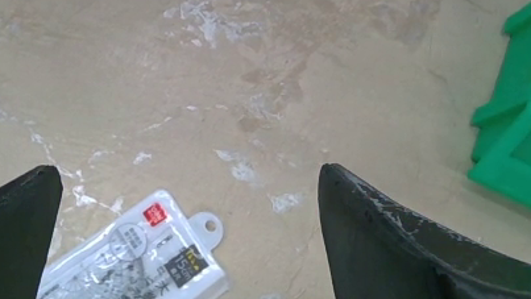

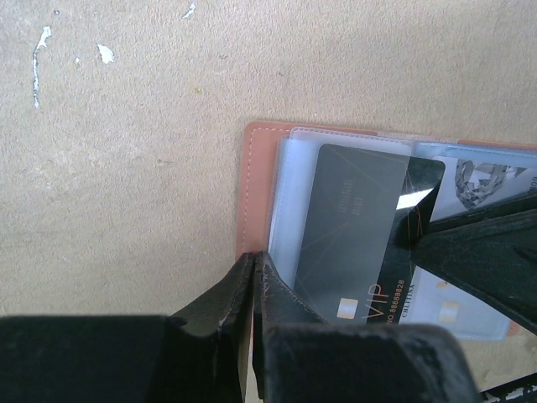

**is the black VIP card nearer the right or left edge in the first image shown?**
left

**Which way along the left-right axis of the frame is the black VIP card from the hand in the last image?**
right

